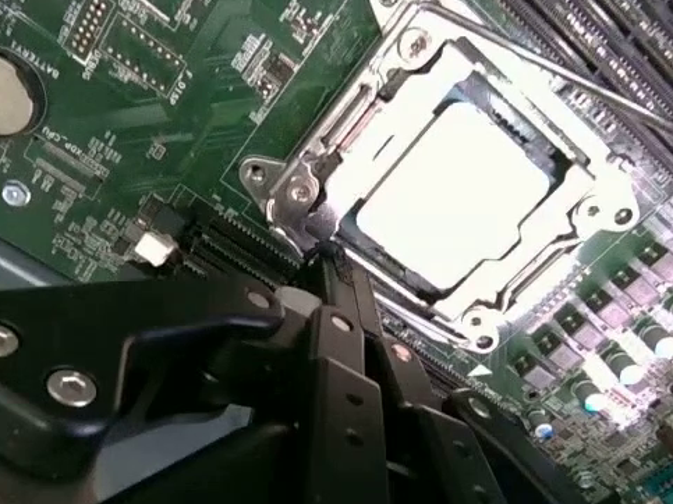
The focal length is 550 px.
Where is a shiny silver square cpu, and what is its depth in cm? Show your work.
Location: (457, 202)
Edges: (403, 263), (511, 139)
Apparent span = sqrt((511 - 403)^2 + (263 - 139)^2) = 164 px
Actual span ≈ 4.4 cm
Distance = focal length * actual span / apparent span = 550 * 4.4 / 164 = 14.8 cm
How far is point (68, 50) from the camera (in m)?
0.141
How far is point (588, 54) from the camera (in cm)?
14.0
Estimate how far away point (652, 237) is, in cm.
16.8
